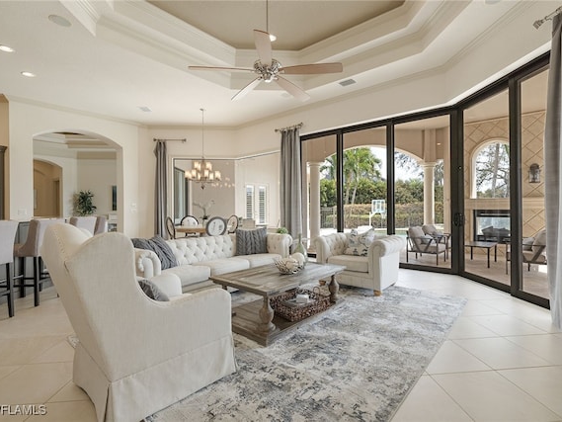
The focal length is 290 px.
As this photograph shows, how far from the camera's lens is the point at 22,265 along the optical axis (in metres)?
4.13

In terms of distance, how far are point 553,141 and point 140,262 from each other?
4.27 m

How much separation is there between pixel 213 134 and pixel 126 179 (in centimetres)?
241

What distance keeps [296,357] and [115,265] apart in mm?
1532

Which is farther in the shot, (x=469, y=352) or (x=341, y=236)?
(x=341, y=236)

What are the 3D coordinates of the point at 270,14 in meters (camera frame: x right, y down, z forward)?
(-0.14, -2.60, 3.87)

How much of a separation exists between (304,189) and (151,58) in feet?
12.8

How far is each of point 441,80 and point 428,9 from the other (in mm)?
1401

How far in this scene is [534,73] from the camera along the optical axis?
331 centimetres

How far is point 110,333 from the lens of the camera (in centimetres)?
153

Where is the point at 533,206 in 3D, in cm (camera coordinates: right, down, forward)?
(407, -8, 451)

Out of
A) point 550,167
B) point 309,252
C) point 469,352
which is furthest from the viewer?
point 309,252

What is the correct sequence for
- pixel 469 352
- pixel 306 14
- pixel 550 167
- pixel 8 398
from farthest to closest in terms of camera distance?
pixel 306 14, pixel 550 167, pixel 469 352, pixel 8 398

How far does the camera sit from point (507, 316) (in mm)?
2993

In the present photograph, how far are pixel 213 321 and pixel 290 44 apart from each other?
14.2ft

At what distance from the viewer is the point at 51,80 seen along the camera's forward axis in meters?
4.92

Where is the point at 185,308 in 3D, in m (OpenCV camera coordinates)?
(-0.59, 0.60, 1.83)

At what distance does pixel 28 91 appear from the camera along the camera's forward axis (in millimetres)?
5377

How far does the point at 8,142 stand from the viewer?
5540 millimetres

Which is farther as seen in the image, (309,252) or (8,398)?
(309,252)

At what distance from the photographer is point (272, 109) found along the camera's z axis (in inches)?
258

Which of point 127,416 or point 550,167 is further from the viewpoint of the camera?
point 550,167

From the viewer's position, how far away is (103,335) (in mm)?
1509
